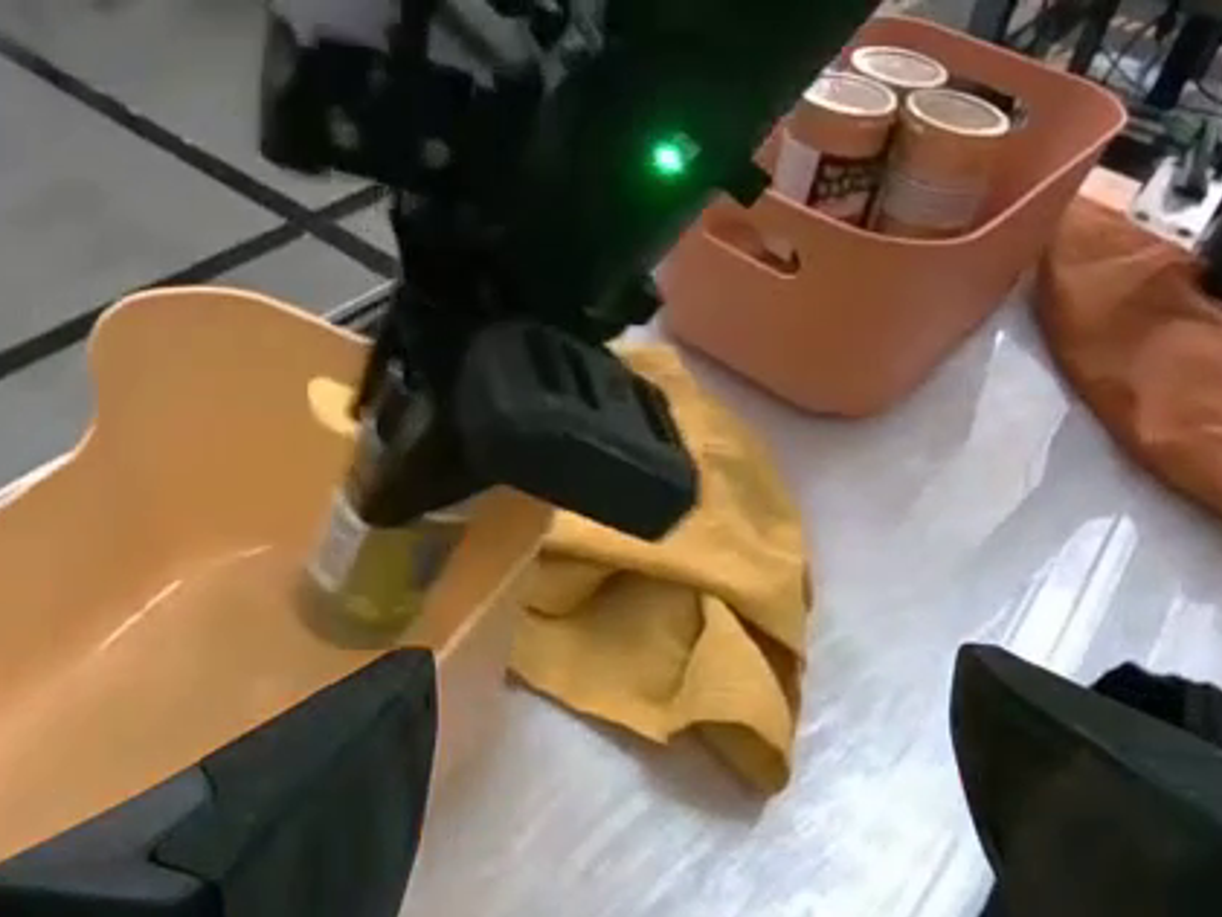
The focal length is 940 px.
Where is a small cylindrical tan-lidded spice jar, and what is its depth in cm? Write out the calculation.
Pixel: (947, 140)
Opposite edges: (892, 154), (987, 179)
Apparent size = √((987 − 892)² + (179 − 154)²) = 98 px
Physical size ≈ 5.5 cm
Depth = focal length × physical size / apparent size = 940 × 5.5 / 98 = 52.8 cm
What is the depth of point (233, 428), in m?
0.358
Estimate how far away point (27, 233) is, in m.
2.012
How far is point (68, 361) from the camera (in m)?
1.744
